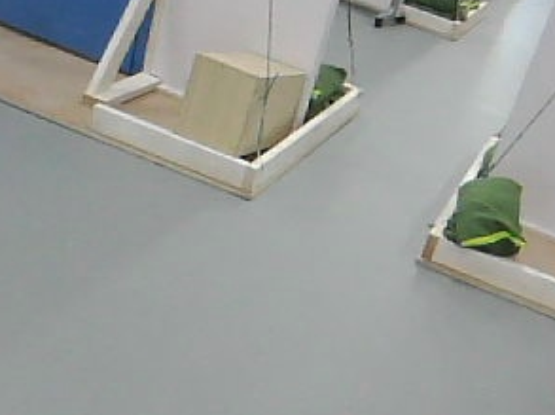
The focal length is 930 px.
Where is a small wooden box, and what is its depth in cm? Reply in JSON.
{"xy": [245, 99], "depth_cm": 260.7}
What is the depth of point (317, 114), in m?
3.216
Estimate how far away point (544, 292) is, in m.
2.471
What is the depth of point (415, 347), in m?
2.134
